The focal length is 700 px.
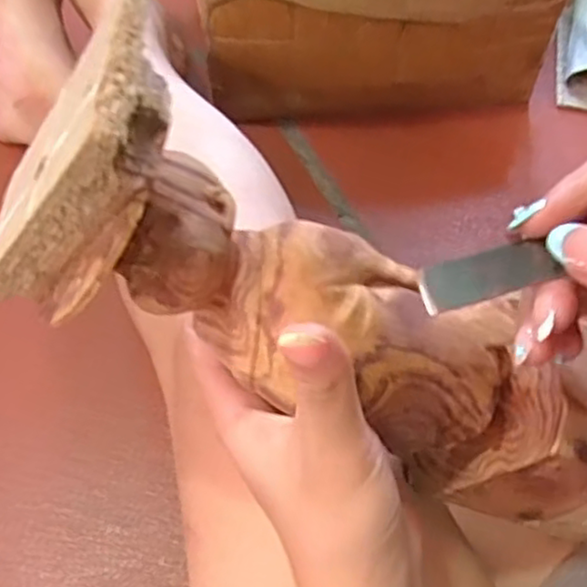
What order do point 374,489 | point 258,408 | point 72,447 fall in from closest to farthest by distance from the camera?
point 374,489 → point 258,408 → point 72,447

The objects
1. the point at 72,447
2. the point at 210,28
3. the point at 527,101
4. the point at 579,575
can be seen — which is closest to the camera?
the point at 579,575

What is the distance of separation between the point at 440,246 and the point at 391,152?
0.362 feet

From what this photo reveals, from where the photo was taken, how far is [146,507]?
0.491 meters

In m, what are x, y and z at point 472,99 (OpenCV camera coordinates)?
(0.177, -0.191, 0.682)

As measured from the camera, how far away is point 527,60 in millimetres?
655

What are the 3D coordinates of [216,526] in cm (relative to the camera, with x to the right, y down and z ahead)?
(-3.3, 10.0, 30.1)

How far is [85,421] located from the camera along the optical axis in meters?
0.516

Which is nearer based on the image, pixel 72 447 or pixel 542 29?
pixel 72 447

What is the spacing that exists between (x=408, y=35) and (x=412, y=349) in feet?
1.471

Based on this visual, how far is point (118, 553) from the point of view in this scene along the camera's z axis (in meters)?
0.478

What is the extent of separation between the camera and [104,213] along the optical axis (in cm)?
19.0

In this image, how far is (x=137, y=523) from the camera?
0.486 meters

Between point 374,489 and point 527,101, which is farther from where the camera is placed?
point 527,101

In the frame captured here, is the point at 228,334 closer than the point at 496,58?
Yes

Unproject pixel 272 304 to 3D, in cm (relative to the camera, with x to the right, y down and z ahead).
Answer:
(-0.6, 0.3, 21.9)

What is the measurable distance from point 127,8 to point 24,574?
15.96 inches

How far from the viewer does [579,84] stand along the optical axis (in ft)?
2.341

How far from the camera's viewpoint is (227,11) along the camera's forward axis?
1.870ft

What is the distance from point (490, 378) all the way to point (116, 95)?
0.526 feet

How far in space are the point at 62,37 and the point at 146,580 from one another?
0.467 metres

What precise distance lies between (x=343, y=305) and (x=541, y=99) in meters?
0.576

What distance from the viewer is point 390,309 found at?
0.235 metres
